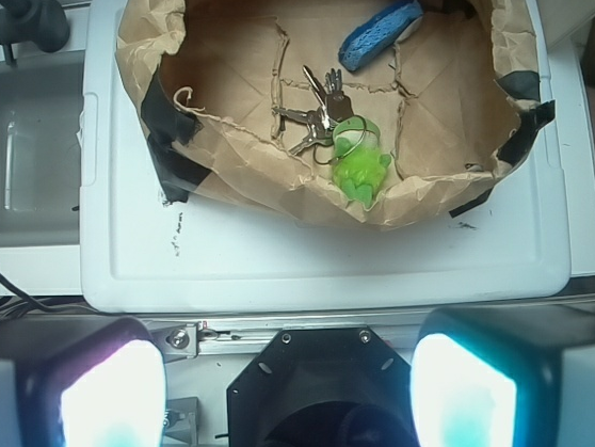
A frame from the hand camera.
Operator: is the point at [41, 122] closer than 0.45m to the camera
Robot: Yep.
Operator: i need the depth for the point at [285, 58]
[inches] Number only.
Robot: 11.8
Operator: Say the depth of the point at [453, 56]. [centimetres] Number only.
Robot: 29.9
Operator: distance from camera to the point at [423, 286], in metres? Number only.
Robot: 0.291
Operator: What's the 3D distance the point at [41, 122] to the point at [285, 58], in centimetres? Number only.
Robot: 23.2
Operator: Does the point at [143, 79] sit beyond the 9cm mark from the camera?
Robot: Yep.
